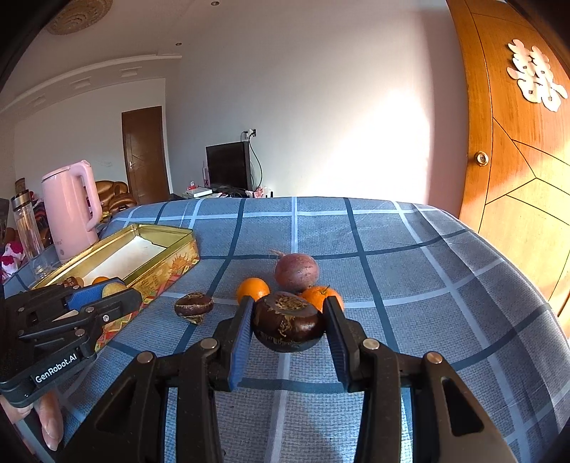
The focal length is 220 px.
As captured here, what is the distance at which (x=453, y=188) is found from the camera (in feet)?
2.755

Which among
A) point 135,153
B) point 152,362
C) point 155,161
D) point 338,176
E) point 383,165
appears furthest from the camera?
point 155,161

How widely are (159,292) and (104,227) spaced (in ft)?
1.341

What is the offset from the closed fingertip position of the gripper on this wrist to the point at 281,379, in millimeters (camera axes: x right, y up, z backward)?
(-6, -74, -27)

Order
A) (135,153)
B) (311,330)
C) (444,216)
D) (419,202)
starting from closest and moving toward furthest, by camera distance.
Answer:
(311,330), (444,216), (419,202), (135,153)

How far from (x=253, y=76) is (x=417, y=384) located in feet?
7.082

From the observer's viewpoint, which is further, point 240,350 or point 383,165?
point 383,165

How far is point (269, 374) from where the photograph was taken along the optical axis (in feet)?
0.528

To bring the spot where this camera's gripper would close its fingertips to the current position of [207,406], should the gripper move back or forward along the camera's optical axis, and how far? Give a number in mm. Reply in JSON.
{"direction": "back", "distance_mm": 81}

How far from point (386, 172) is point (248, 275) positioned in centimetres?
110.0

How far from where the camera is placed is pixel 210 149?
207.1 cm

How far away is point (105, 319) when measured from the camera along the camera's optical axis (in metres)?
0.103

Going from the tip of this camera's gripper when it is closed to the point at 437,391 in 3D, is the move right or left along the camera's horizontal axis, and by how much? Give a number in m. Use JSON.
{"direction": "right", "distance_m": 0.048}

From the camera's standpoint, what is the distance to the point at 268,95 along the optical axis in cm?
147.7

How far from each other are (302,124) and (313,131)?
0.355 feet

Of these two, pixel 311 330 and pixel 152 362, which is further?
pixel 311 330

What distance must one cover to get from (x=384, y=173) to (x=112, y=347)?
1307mm

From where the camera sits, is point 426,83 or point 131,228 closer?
point 131,228

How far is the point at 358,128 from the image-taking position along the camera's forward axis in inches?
43.62

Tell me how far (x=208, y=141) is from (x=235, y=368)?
2.842 metres

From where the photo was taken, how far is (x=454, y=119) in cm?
68.8

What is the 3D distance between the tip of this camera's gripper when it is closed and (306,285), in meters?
0.118

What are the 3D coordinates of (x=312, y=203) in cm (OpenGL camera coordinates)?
(4.8, 8.0, -41.5)

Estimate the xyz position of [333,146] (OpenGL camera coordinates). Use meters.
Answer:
(0.292, 0.630, -1.278)

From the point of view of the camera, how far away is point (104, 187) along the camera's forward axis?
8.881ft

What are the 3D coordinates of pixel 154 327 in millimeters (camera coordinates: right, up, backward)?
(-152, -94, -204)

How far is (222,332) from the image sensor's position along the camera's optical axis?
88 millimetres
